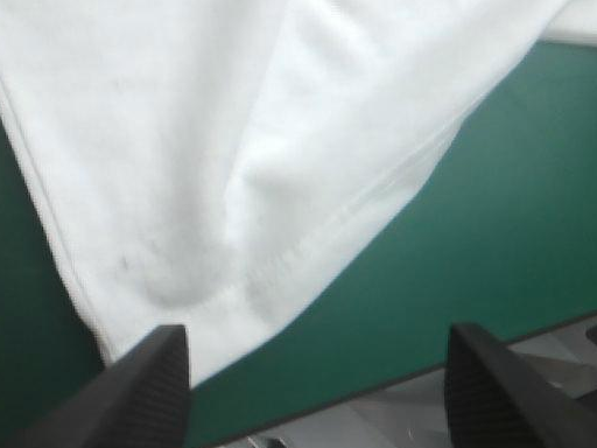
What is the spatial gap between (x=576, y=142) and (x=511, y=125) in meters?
0.033

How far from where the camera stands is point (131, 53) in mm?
174

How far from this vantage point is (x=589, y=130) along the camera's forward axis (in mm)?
231

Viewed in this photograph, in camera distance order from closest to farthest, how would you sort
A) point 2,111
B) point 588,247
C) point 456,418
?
point 456,418 → point 2,111 → point 588,247

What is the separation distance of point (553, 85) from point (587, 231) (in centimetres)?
6.2

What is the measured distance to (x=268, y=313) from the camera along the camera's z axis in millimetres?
196

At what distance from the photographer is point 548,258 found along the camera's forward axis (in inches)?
9.09

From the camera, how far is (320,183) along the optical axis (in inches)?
7.71

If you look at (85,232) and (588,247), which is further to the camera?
(588,247)

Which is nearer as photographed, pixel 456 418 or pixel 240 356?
pixel 456 418

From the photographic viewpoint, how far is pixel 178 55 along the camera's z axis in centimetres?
17.8

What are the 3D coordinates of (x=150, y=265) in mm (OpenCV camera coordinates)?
(-46, 13, 181)

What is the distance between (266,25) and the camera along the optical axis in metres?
0.183

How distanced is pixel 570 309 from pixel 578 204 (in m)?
0.043

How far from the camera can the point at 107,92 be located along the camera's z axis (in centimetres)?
17.3

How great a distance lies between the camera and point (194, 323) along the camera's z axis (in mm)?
188

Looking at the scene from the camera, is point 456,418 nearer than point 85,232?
Yes

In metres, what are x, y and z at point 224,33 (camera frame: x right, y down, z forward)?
(-0.023, -0.060, 0.180)

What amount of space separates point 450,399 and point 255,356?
0.092 metres

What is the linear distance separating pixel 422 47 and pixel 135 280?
4.91 inches

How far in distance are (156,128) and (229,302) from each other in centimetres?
6.0

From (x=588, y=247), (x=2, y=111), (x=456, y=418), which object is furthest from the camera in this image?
(x=588, y=247)

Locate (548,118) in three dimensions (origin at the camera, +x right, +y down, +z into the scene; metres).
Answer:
(0.098, -0.042, 0.224)
